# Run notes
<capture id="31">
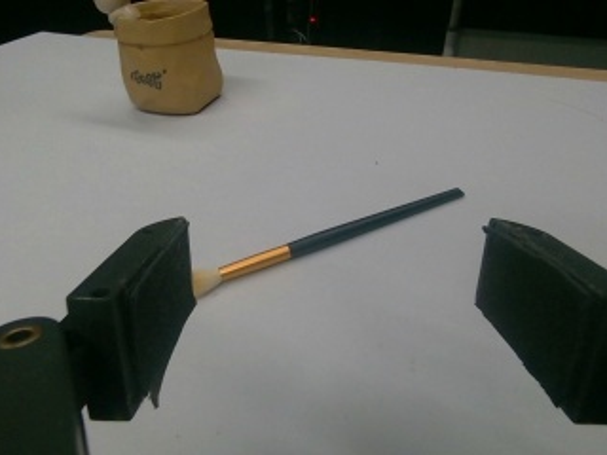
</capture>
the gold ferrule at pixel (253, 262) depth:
0.20m
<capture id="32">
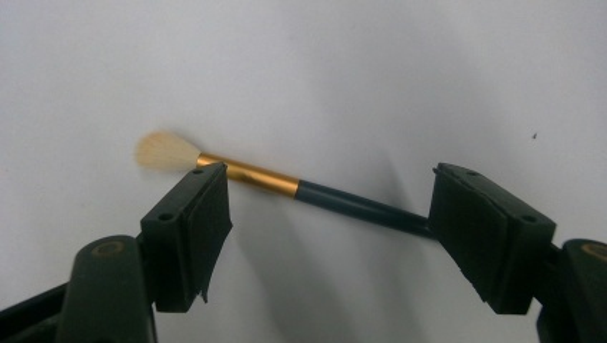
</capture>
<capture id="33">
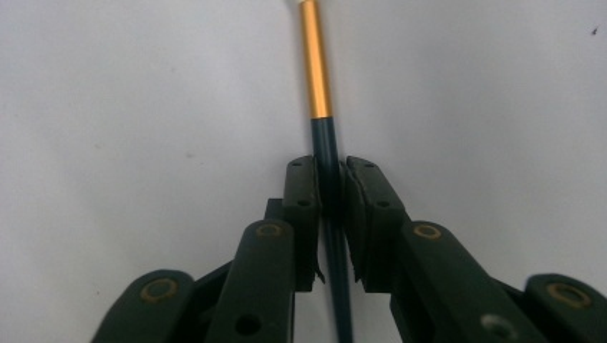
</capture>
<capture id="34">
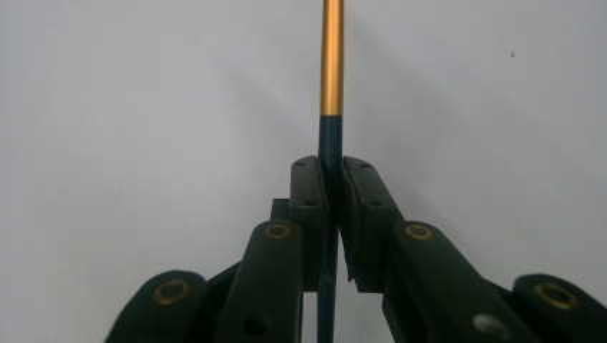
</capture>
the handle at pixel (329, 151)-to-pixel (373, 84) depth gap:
0.08m
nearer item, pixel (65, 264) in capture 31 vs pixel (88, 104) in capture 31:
pixel (65, 264) in capture 31
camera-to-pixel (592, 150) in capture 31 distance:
0.26m
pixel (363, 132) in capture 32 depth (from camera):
0.12m
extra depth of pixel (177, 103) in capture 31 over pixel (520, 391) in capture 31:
0.19m
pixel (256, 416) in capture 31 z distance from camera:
0.15m
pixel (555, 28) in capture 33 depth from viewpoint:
0.10m
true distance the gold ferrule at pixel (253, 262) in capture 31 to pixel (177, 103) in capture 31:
0.20m
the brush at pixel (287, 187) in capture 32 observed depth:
0.11m
